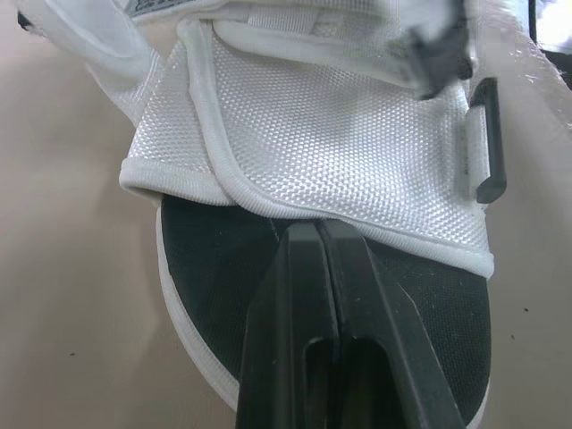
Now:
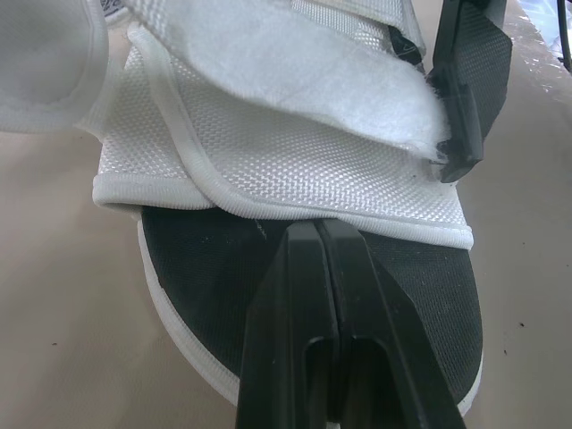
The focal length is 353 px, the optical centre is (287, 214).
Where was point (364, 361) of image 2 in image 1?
on the gripper
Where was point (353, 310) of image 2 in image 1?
on the gripper
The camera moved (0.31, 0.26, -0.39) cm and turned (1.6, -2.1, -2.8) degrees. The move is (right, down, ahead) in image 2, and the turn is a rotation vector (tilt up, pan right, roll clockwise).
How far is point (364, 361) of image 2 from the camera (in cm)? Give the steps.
Match in image 1: it moves with the camera, so can't triangulate
Estimated depth ≈ 5.5 cm
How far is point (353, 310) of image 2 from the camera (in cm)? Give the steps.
Match in image 1: it moves with the camera, so can't triangulate
Estimated depth ≈ 5.8 cm
